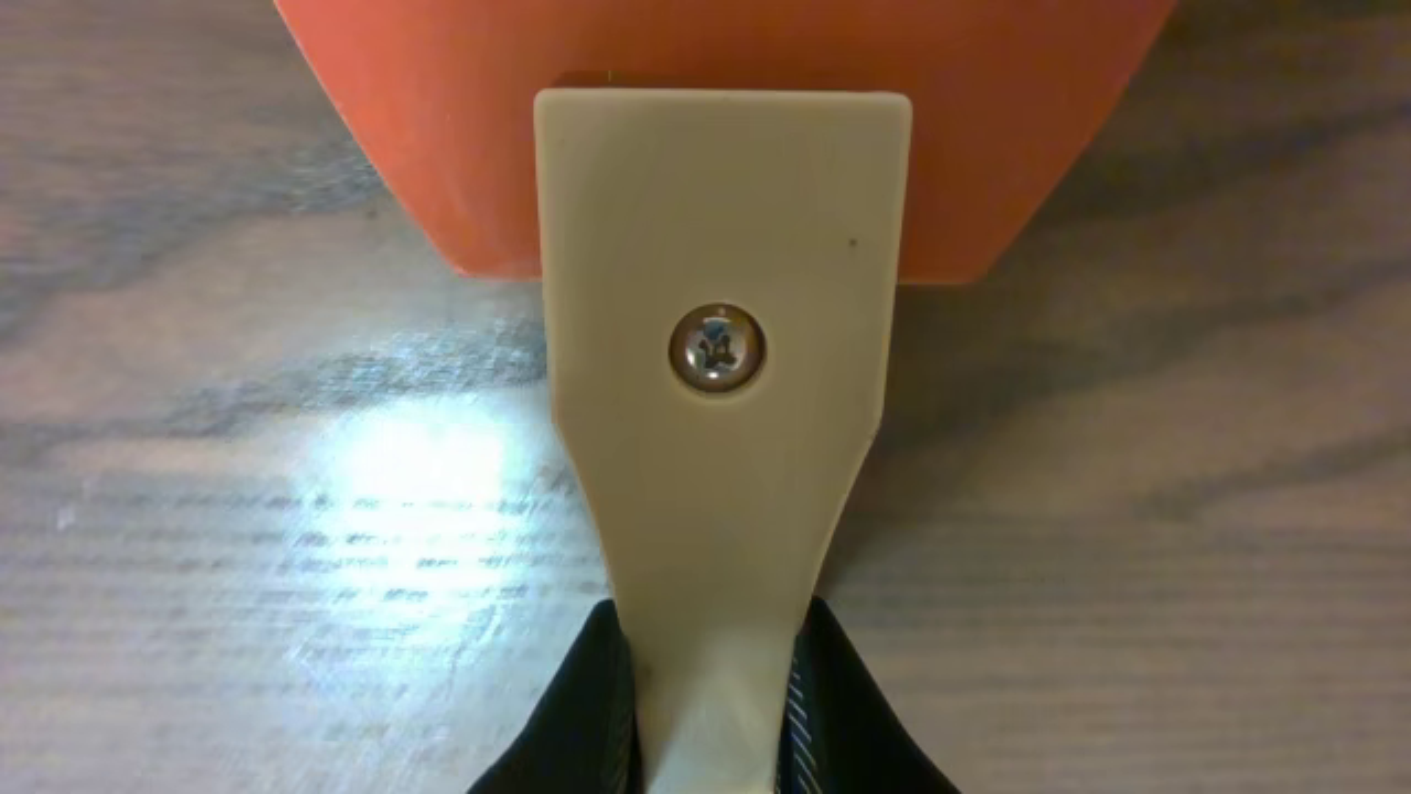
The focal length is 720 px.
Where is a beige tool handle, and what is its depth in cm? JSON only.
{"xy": [722, 195], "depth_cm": 6.2}
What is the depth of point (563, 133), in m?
0.061
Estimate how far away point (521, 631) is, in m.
0.103
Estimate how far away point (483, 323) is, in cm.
8.7
